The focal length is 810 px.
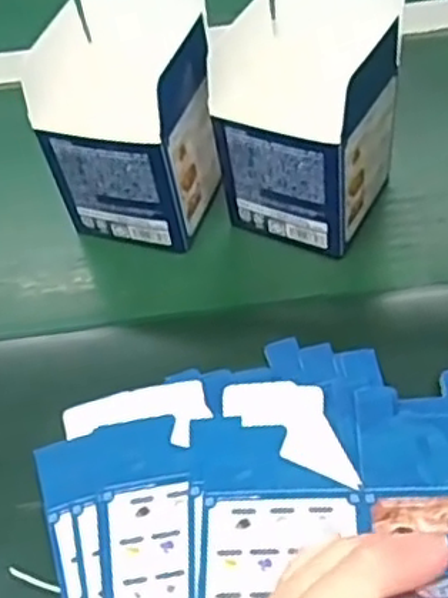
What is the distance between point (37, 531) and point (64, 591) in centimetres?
3.6

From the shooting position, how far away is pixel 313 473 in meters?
0.408

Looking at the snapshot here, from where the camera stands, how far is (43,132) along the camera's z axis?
473mm

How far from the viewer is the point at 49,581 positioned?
40.6 centimetres

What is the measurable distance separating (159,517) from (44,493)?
66 mm

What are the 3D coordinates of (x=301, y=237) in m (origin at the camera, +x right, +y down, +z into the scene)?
(0.049, -0.039, 0.510)

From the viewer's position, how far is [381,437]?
0.416 m

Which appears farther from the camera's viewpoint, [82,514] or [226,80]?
[226,80]

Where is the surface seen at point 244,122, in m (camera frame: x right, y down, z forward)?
(0.012, -0.100, 0.460)

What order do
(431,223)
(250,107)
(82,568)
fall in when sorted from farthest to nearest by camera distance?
(431,223)
(250,107)
(82,568)

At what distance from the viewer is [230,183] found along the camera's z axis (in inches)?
19.99

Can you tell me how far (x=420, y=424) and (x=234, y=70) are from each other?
8.83 inches

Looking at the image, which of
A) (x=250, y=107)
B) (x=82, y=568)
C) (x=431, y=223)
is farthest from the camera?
(x=431, y=223)

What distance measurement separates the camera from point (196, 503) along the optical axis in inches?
16.07

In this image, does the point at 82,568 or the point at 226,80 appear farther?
the point at 226,80

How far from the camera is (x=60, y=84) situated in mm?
470

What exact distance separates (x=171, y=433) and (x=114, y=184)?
0.158 metres

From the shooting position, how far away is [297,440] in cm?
41.9

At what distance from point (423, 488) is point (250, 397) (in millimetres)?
104

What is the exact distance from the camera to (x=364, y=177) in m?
0.494

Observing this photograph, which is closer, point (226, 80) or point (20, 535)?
point (20, 535)

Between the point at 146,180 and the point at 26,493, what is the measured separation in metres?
0.191

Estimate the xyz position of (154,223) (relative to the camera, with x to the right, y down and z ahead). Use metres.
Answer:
(-0.043, -0.047, 0.516)
